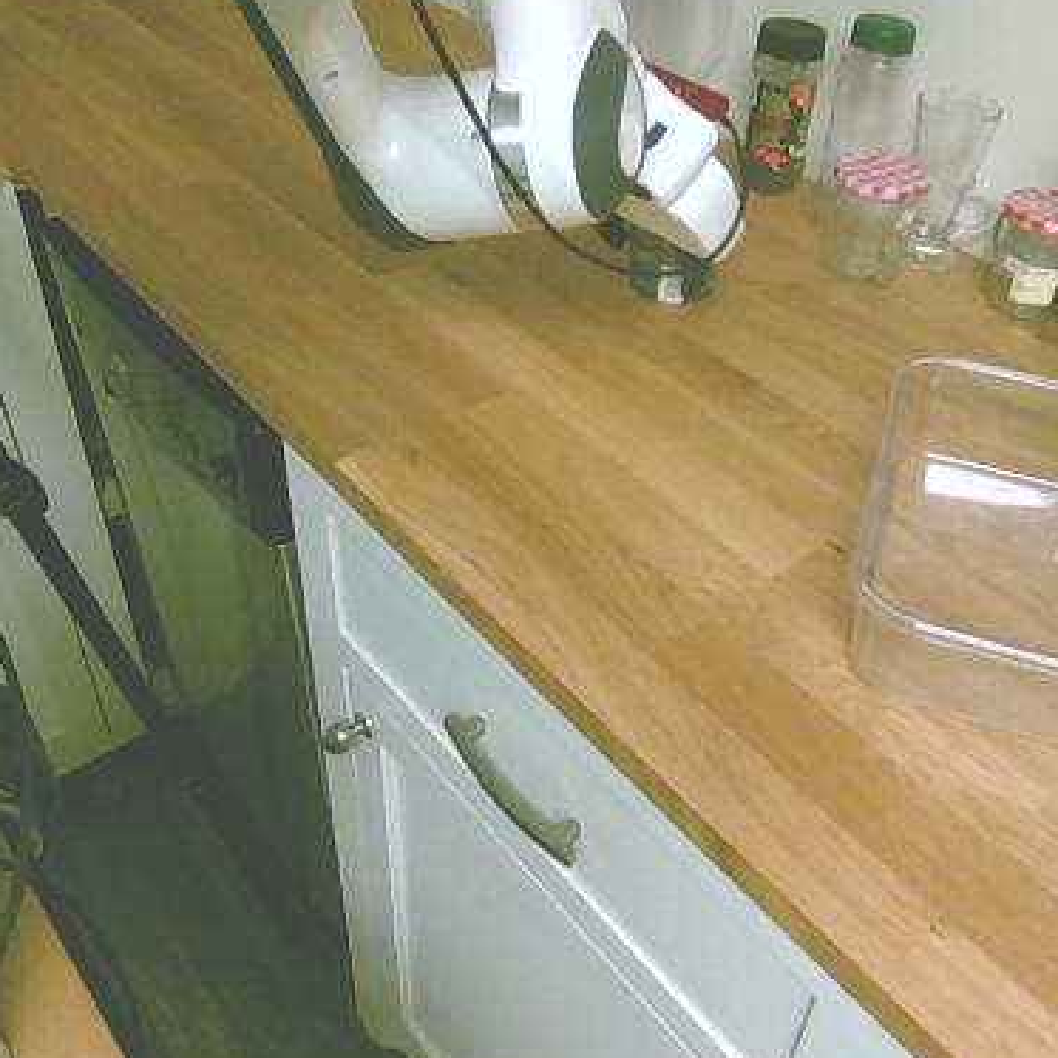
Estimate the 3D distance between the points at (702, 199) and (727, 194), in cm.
2.2
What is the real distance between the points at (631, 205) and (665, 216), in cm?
3.7
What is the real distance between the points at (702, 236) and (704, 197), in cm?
2.8
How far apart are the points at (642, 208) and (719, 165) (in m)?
0.074
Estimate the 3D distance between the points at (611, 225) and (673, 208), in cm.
19.1
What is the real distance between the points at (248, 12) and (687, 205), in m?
0.300
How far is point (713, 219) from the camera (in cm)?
75.8
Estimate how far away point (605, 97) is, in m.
0.624
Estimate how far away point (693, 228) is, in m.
0.752
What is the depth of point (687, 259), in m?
0.847
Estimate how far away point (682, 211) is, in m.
0.742
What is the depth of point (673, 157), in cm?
72.4
